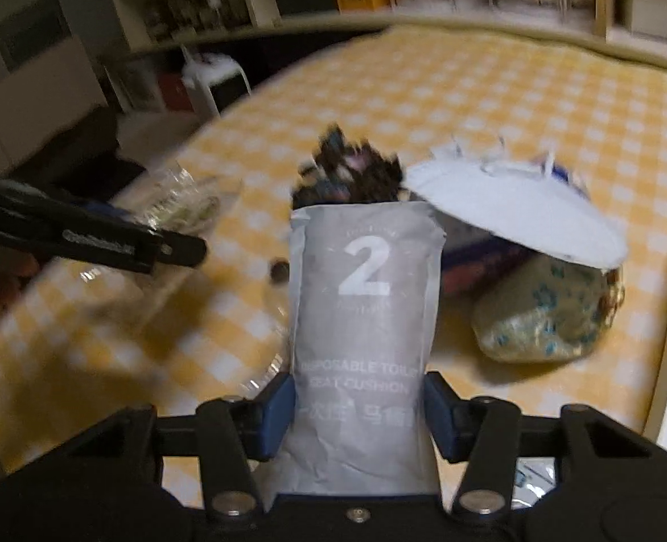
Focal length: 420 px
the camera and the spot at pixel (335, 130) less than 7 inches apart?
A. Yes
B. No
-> B
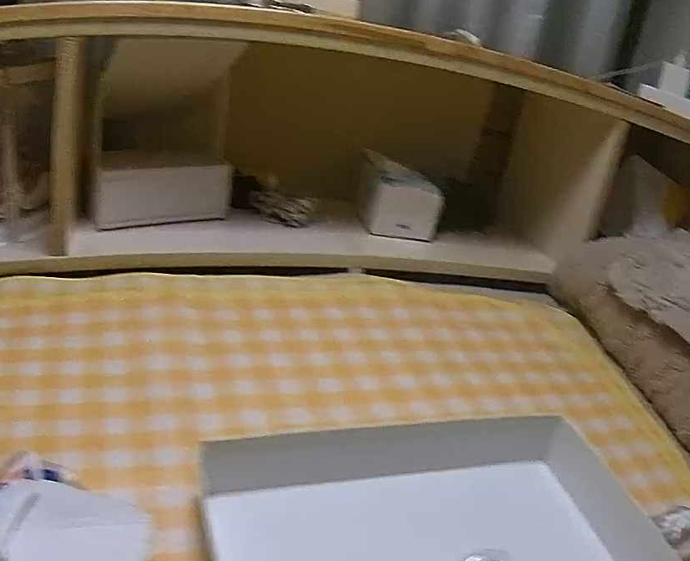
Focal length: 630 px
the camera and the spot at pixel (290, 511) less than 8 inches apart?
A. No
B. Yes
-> A
